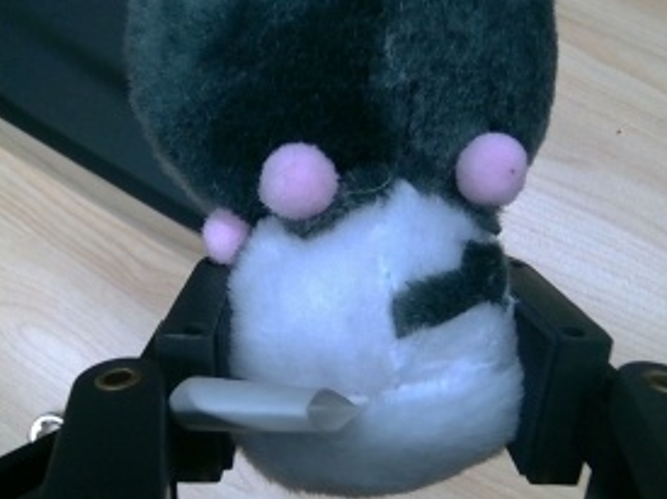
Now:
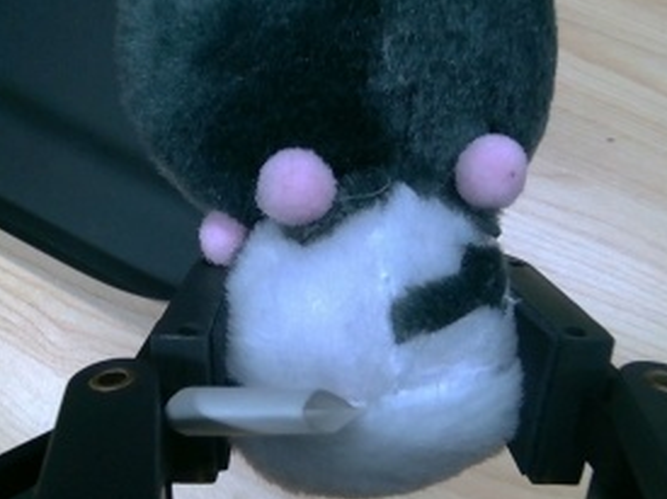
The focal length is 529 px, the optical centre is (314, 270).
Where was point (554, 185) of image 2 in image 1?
[566, 168]
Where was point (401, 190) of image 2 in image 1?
moved
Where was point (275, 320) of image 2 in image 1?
moved
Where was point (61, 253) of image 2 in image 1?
[147, 204]
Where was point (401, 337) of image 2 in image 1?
moved
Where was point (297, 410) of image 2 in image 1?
moved
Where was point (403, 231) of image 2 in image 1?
moved
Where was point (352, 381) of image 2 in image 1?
moved
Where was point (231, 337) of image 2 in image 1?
moved
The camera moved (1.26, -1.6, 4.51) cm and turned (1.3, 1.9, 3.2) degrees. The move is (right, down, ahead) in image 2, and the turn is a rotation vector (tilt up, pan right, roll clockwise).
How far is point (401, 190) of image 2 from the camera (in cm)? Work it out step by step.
Same point in image 1: it moved, so can't triangulate
Estimated depth ≈ 7.8 cm
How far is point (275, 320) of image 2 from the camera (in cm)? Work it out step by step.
Same point in image 1: it moved, so can't triangulate
Estimated depth ≈ 8.1 cm
